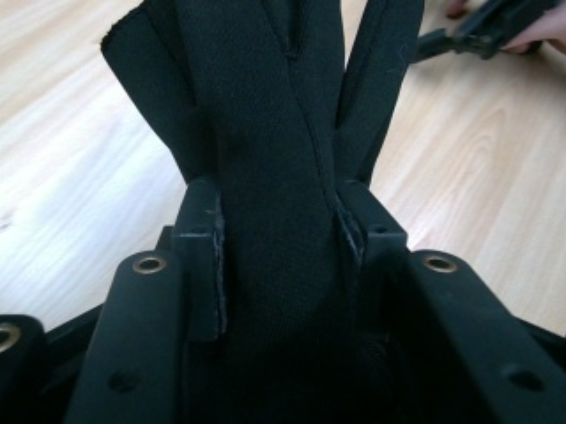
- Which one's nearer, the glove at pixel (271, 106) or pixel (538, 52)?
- The glove at pixel (271, 106).
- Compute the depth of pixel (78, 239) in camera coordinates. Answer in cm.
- 23.8 centimetres.
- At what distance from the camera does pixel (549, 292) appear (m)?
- 0.311 metres.
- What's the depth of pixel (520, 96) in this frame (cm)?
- 37.9 centimetres.
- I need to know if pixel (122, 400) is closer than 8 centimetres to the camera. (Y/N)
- Y.
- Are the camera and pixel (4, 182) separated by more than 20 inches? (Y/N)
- N.
